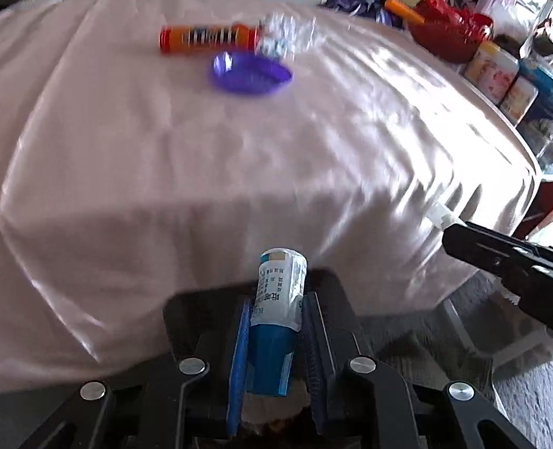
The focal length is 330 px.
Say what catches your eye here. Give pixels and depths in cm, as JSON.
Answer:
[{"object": "blue-and-white tube", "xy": [275, 326], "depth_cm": 11.0}, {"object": "orange candy tube", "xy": [206, 38], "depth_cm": 28.1}]

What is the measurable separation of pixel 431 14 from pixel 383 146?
1.771 feet

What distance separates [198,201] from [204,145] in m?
0.048

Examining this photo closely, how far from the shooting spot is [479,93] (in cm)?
44.6

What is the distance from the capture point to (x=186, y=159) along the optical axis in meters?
0.202

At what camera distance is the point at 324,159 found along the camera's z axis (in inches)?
9.26

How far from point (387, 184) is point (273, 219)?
94 mm

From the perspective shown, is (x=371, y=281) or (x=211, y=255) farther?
(x=371, y=281)

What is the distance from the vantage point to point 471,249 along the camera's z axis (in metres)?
0.151

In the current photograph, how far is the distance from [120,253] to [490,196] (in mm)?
378

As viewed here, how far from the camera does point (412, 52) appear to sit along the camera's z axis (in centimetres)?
51.1

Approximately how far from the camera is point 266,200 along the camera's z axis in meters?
0.208

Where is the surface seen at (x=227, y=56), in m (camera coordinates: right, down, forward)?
(-0.048, -0.167, 0.291)

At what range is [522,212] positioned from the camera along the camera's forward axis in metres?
0.376

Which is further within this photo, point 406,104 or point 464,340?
point 464,340

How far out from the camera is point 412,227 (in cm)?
29.9

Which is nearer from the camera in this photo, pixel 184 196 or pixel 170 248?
pixel 184 196

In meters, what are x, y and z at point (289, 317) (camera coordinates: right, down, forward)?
(0.004, 0.033, 0.113)
